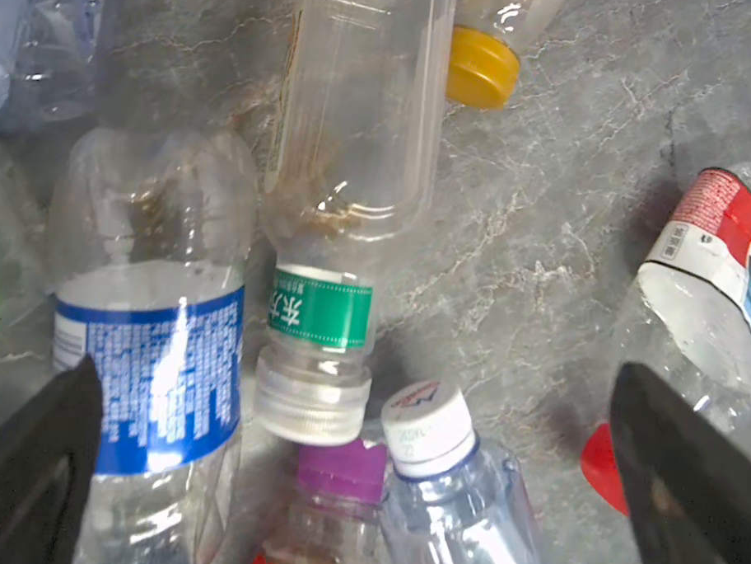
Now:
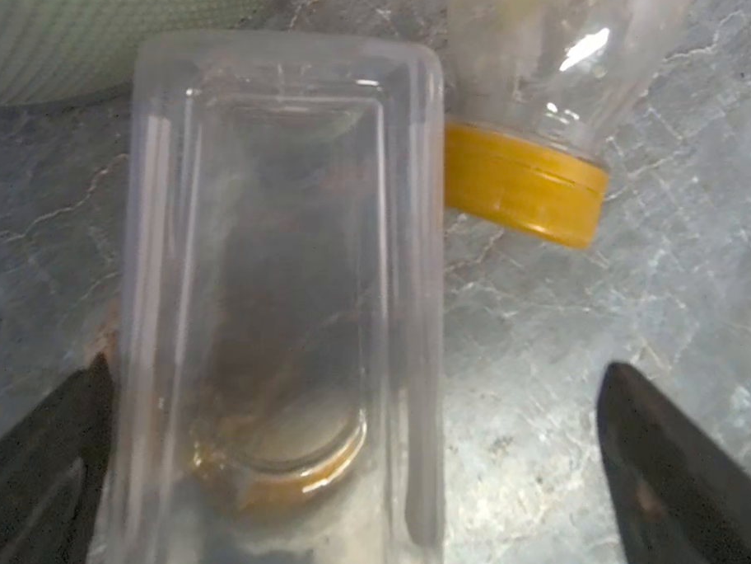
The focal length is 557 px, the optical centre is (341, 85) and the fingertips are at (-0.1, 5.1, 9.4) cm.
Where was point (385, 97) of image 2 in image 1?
out of view
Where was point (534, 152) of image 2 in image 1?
[490, 41]
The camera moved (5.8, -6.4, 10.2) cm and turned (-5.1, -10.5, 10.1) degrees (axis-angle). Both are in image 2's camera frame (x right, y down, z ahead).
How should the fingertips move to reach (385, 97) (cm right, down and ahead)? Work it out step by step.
Same point in image 1: out of view, so can't triangulate
Depth by eye ≈ 9.9 cm
Right of the camera = (x - centre x) × depth / focal length = (385 - 341) × 9.9 / 557 = 0.8 cm
Down from the camera = (y - centre y) × depth / focal length = (97 - 85) × 9.9 / 557 = 0.2 cm
From the fingertips = (right, down, depth) - fingertips = (0.8, 0.2, 9.9) - (-0.1, 5.1, 9.4) = (0.9, -4.9, 0.5) cm
Between the fingers? no
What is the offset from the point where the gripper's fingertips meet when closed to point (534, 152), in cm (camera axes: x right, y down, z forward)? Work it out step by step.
Same point in image 1: (490, 41)
Lens distortion: small
Corrected for the turn = (490, 41) rotated by (5.1, 10.5, -10.1) degrees = (593, -51)
Parallax in y = -51 - 152 = -203 px
Pixels from centre = -51 - 85 = -136 px
Depth = (focal length × move down - pixels from centre × move ahead) / parallax = (557 × (-6.4) - (-136) × 10.2) / (-203) = (-3564.8 - (-1387.2)) / (-203) = -2177.6 / (-203) = 10.7 cm
Right of the camera = (x - centre x) × depth / focal length = (534 - 341) × 10.7 / 557 = 3.7 cm
Down from the camera = (y - centre y) × depth / focal length = (152 - 85) × 10.7 / 557 = 1.3 cm
From the fingertips = (right, down, depth) - fingertips = (3.7, 1.3, 10.7) - (-0.1, 5.1, 9.4) = (3.8, -3.8, 1.3) cm
Between the fingers? no
